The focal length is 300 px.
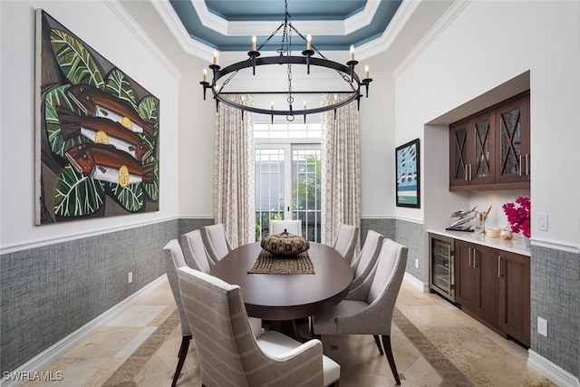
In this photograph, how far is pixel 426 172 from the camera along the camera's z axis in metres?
3.74

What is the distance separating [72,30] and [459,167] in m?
4.08

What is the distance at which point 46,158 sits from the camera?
6.89 feet

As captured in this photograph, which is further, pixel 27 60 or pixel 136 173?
pixel 136 173

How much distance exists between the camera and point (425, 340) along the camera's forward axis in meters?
2.49

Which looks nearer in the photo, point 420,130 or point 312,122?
point 420,130

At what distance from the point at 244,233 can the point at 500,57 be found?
371 centimetres

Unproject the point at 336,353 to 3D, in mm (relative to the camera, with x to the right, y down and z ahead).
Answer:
(354, 1209, 2244)

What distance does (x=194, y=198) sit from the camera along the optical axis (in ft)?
15.5

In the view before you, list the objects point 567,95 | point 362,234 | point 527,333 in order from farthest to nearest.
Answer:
point 362,234 > point 527,333 > point 567,95

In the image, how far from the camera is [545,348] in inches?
79.5

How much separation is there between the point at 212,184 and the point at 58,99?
8.63ft

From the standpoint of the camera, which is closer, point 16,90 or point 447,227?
point 16,90

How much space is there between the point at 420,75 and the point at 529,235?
2.34m

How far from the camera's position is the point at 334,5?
3463 millimetres

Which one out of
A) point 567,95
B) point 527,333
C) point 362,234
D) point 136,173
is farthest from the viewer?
point 362,234

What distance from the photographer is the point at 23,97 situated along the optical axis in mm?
1930

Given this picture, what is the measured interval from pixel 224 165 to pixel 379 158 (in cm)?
244

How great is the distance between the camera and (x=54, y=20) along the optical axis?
2.16m

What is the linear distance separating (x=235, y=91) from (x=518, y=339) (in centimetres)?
452

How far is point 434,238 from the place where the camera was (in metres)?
3.65

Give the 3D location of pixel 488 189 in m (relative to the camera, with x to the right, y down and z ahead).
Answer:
(1.99, -0.04, 2.97)

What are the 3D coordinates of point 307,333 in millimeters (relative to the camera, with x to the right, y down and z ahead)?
(153, 1210, 2566)
